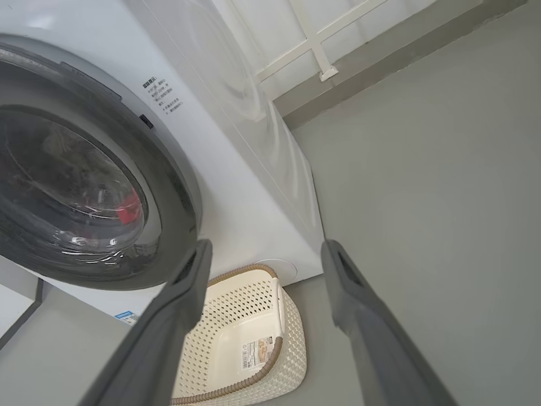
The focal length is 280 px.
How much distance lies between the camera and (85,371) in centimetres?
88.7

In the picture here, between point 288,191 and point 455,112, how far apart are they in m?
0.57

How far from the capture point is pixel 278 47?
4.235 feet

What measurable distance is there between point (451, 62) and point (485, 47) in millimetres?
100

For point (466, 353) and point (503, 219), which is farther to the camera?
point (503, 219)

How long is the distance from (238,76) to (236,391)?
598 mm

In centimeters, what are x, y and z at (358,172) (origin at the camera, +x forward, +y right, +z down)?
(85.0, 26.0, -9.0)

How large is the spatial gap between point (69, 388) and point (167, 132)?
105.2 centimetres

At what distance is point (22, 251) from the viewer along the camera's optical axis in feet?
1.75

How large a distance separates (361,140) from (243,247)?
2.009 ft

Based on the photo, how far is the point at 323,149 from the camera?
41.10 inches

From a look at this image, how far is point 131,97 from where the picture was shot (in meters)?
0.38

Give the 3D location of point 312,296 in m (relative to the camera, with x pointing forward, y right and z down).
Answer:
(0.628, 0.096, 0.217)

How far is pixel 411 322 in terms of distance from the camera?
1.595 feet

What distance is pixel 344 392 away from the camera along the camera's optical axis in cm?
46.1

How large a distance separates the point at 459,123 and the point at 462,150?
11.4 cm

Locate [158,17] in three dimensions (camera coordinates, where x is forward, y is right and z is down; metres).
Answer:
(0.368, -0.147, -0.242)

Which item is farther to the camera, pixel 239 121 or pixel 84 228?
pixel 84 228

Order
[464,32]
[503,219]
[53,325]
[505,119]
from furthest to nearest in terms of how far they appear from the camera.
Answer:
[53,325] > [464,32] > [505,119] > [503,219]

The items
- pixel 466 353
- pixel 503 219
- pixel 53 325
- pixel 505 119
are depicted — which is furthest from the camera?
pixel 53 325

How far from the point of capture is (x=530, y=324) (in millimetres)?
399

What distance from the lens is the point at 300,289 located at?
0.66 meters

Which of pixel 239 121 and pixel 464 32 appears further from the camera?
pixel 464 32
